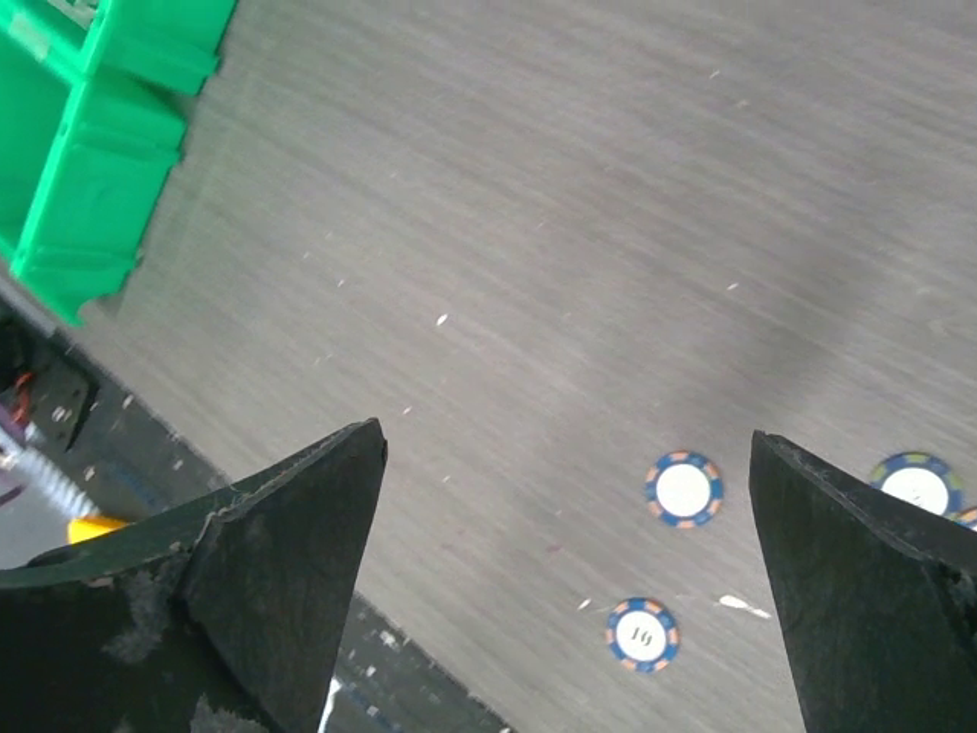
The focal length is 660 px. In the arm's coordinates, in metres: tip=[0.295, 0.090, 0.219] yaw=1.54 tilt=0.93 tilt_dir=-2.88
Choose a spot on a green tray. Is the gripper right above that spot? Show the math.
Green tray: pixel (64, 145)
Spot straight below the gripper: (712, 401)
Error right in the image ≈ -0.389 m
Error up in the image ≈ 0.153 m
Image right, in the arm's axes = (cos(yaw), sin(yaw)) = (cos(1.54), sin(1.54)) = (0.031, 1.000)
Image up, in the arm's axes = (-sin(yaw), cos(yaw)) = (-1.000, 0.031)
Move = error right · image right + error up · image up = -0.389 · (0.031, 1.000) + 0.153 · (-1.000, 0.031) = (-0.165, -0.384) m
Goal = tip + move = (0.295, 0.090) + (-0.165, -0.384) = (0.130, -0.294) m
Length of the move = √((-0.165)² + (-0.384)²) = 0.418 m
Lined up (within 0.02 m)? 0.418 ≥ 0.02, so no
